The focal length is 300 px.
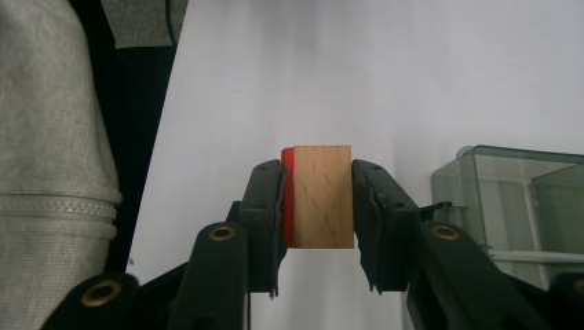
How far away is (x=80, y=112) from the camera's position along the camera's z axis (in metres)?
0.18

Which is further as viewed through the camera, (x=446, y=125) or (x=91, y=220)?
(x=446, y=125)

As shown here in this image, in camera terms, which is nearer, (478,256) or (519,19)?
(478,256)

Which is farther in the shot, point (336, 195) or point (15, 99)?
point (15, 99)

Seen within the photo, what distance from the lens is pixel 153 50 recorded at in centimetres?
31.7

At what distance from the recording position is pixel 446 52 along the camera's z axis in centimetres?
21.0

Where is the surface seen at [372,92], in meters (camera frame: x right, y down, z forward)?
(0.053, -0.047, 0.194)

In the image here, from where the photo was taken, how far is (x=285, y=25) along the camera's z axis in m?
0.20

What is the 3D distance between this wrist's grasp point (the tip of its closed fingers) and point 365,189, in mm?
34

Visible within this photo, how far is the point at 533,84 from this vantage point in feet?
0.69

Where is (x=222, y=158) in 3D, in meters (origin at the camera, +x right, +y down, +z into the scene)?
(-0.039, -0.003, 0.171)

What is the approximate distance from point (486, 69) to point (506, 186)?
85 mm

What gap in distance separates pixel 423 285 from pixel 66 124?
19.7cm

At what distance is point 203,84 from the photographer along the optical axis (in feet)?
0.61

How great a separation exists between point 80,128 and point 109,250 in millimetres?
74

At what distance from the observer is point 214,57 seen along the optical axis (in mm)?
191

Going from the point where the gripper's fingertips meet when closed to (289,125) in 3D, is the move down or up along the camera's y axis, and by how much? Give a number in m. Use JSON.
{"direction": "up", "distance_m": 0.030}

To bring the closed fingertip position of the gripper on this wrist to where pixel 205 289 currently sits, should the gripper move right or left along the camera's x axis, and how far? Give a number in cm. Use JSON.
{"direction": "left", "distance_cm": 2.3}

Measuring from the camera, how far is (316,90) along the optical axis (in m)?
0.19

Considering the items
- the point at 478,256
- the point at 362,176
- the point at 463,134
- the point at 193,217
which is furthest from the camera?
the point at 463,134

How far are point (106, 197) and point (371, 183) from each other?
0.16 m

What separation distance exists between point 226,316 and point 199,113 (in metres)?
0.15

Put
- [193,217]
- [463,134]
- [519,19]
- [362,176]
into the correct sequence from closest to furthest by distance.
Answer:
[362,176], [193,217], [463,134], [519,19]

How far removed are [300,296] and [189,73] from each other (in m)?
0.15

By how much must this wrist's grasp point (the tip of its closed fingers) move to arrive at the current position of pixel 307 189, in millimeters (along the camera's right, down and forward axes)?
(-4, 0, -25)

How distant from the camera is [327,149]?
0.09 m

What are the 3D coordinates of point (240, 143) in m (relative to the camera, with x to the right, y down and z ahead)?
(-0.030, -0.012, 0.175)
